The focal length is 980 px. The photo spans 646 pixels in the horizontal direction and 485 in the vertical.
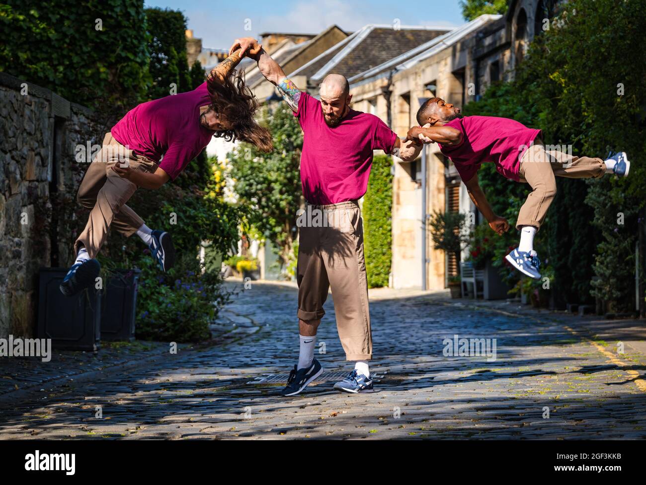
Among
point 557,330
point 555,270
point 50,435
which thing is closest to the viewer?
point 50,435

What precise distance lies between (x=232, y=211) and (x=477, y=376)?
6.82 metres

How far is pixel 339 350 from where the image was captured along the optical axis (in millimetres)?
10836

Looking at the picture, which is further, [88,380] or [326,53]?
[326,53]

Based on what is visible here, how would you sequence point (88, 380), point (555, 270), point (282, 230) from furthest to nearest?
1. point (282, 230)
2. point (555, 270)
3. point (88, 380)

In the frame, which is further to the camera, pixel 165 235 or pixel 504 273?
pixel 504 273

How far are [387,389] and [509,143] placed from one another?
2200 millimetres

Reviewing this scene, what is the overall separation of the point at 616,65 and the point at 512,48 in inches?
476

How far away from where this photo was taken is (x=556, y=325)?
14.0 meters

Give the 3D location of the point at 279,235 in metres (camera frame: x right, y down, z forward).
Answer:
(-1.58, -0.25, 35.03)

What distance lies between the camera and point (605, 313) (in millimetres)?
15102

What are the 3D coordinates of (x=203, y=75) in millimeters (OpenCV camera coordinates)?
(-2244, -3136, 18359)

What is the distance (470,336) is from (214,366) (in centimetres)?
396

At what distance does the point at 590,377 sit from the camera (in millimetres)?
7801

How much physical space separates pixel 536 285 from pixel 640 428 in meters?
12.7

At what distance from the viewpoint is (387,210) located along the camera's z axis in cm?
3080

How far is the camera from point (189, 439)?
206 inches

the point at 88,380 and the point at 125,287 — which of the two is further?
the point at 125,287

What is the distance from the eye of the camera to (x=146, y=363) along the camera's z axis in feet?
32.4

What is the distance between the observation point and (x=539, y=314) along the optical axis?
16281mm

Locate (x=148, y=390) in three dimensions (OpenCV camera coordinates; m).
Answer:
(-1.37, 1.16, 7.66)

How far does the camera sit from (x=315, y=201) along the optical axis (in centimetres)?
682

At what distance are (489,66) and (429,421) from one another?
1998 centimetres
